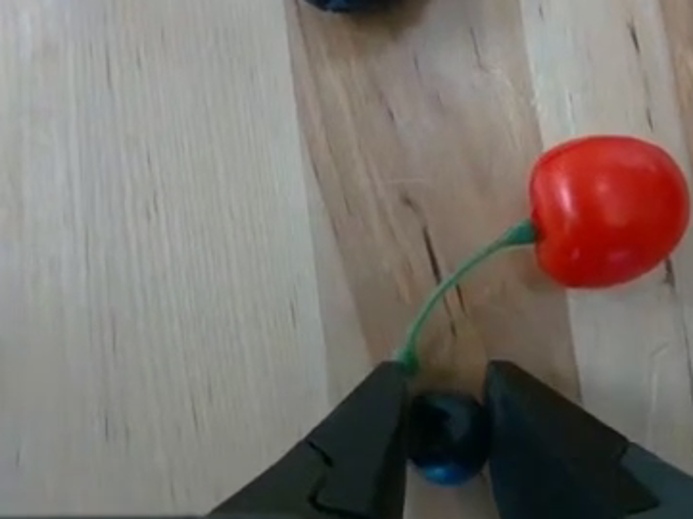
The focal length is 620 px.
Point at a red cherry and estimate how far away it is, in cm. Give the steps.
Pixel: (609, 210)
Endpoints: (530, 211), (690, 211)
Apparent span = 690 - 530 = 160 px
Actual span ≈ 2.5 cm
Distance from the camera = focal length × actual span / apparent span = 620 × 2.5 / 160 = 9.7 cm
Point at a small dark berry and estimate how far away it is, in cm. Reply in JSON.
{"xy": [448, 437], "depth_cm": 10.1}
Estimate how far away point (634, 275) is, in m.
0.10
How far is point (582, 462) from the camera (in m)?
0.07
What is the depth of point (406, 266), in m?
0.11
